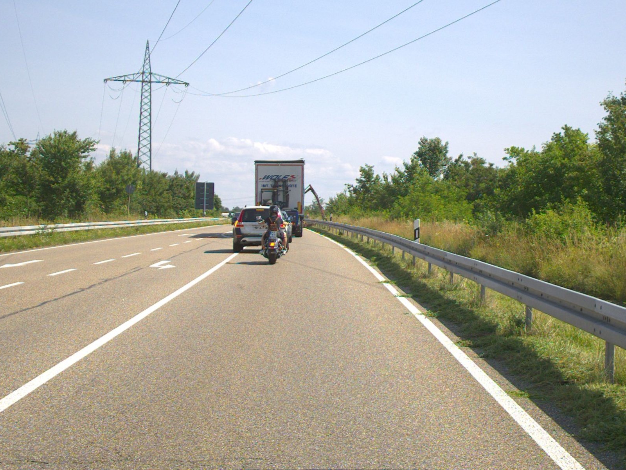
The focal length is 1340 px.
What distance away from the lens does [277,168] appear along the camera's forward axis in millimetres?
69661

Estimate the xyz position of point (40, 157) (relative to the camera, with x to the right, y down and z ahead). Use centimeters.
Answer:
(-1565, -442, 7717)

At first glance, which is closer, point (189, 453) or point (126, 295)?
point (189, 453)

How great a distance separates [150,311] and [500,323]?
16.9 feet

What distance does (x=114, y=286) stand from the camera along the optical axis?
78.2 ft

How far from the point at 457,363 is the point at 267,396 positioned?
2.86 metres

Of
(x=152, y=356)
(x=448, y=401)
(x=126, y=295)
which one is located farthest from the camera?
(x=126, y=295)

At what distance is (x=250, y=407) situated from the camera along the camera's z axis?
32.4 feet

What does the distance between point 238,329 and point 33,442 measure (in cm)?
763

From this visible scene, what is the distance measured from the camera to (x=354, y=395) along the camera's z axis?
1058 cm

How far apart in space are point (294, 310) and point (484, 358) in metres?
6.05

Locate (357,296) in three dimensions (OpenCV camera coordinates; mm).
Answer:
(719, 993, 21856)

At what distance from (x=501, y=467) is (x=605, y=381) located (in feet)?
10.6

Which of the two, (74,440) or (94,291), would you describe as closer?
(74,440)

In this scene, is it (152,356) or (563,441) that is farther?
(152,356)

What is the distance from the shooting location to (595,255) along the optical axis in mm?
27638

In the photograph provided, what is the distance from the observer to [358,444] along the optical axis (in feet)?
27.8

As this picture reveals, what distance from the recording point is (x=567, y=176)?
46.1m

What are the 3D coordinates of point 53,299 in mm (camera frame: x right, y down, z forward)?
(-4011, 983, 20729)

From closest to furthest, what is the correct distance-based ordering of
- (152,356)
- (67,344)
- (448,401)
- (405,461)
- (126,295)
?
1. (405,461)
2. (448,401)
3. (152,356)
4. (67,344)
5. (126,295)

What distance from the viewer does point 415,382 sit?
1131 centimetres

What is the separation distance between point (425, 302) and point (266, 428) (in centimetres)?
1155

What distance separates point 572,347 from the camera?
13171mm
